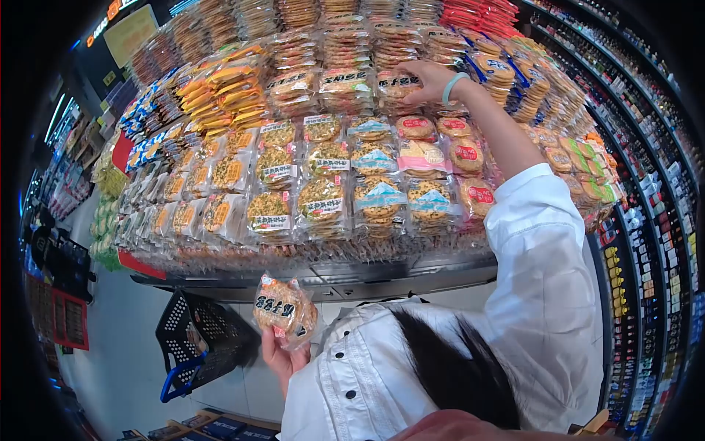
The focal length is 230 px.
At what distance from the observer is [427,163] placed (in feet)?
1.21

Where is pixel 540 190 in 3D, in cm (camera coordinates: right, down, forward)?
(21.4, -5.7, 21.6)

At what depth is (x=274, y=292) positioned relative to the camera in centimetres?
33.1

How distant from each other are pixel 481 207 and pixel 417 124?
0.667 feet

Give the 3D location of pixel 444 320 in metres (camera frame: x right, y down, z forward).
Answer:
(0.085, 0.093, 0.228)

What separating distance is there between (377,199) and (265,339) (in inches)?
10.75

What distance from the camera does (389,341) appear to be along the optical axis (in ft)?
0.80

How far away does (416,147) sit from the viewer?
37.9 centimetres

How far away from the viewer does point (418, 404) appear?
153mm

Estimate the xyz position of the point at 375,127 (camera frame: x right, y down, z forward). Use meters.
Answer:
(0.016, -0.204, 0.394)

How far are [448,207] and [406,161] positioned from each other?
0.348ft

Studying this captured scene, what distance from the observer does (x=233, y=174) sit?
35.5cm

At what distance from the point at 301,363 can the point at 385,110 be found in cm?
49.8

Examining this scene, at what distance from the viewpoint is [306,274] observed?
0.71m

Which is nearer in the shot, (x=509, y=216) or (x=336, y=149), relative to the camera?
(x=509, y=216)

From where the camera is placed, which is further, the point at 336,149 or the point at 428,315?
the point at 336,149

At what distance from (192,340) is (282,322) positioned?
128.9 centimetres

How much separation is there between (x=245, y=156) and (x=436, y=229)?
38.5cm

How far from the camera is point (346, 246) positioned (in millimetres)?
452

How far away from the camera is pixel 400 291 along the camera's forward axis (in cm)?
147.1
